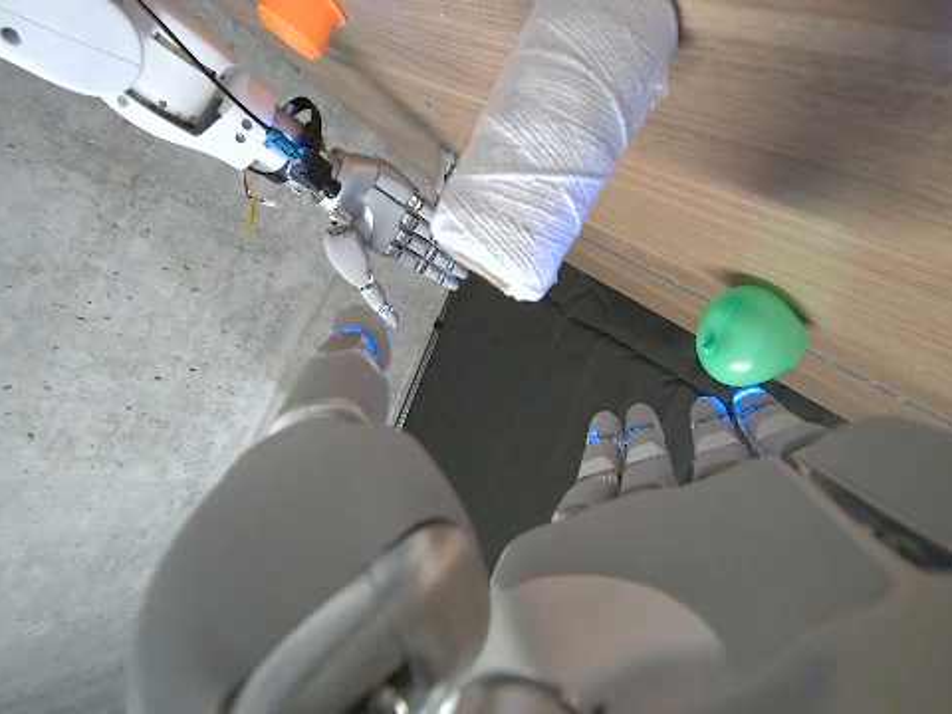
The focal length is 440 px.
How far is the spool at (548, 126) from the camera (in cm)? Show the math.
Actual span ≈ 4.7 cm
Opposite edges: (490, 96), (617, 162)
Span in pixels = √((617 − 490)² + (162 − 96)²) = 143 px
Distance = focal length × actual span ÷ span in pixels = 440 × 4.7 ÷ 143 = 14.5 cm
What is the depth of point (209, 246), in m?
0.80
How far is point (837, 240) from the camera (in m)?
0.21
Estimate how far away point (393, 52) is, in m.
0.36
